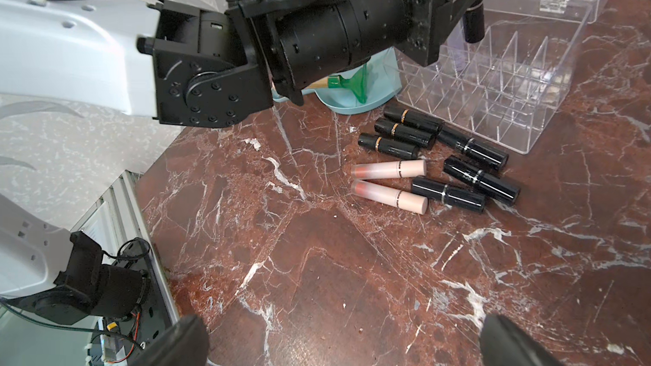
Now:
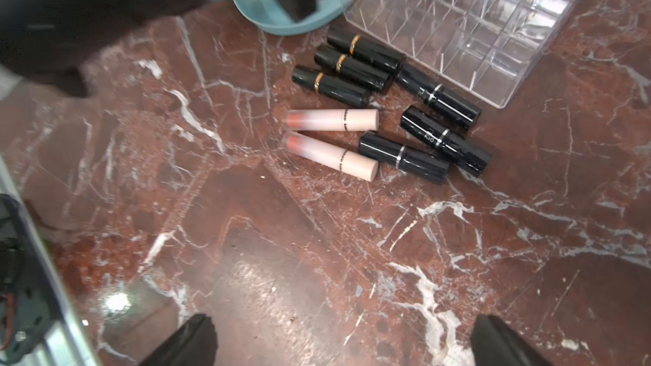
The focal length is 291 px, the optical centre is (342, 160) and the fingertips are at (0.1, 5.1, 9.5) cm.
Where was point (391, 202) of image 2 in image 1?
[440, 230]
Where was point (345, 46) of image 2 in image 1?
[397, 117]
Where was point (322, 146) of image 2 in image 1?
[382, 188]
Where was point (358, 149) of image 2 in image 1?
[411, 190]
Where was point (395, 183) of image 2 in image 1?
[443, 216]
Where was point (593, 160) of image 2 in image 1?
[610, 188]
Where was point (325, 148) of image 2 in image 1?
[385, 190]
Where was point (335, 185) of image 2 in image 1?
[393, 219]
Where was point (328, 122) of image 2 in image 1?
[386, 171]
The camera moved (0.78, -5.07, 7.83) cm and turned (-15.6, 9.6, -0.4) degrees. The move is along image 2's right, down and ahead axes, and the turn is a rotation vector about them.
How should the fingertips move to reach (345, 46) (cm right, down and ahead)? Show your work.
Same point in image 1: (397, 117)
Lens distortion: small, but non-square pixels can throw off triangulation
Depth by eye ≈ 27.9 cm
Right of the camera ≈ 0.3 cm
Down from the camera ≈ -10.2 cm
Offset = (right, down, depth) - fingertips = (0.3, -10.2, 27.9) - (0.1, 5.1, 9.5) = (0.2, -15.3, 18.4) cm
Would the fingertips close on that exact spot? no
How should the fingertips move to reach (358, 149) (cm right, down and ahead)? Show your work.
Same point in image 1: (411, 190)
Lens distortion: small, but non-square pixels can throw off triangulation
Depth by eye ≈ 25.4 cm
Right of the camera = (x - centre x) × depth / focal length = (358 - 342) × 25.4 / 291 = 1.4 cm
Down from the camera = (y - centre y) × depth / focal length = (149 - 160) × 25.4 / 291 = -1.0 cm
Offset = (right, down, depth) - fingertips = (1.4, -1.0, 25.4) - (0.1, 5.1, 9.5) = (1.3, -6.1, 15.9) cm
Would the fingertips close on that exact spot? no
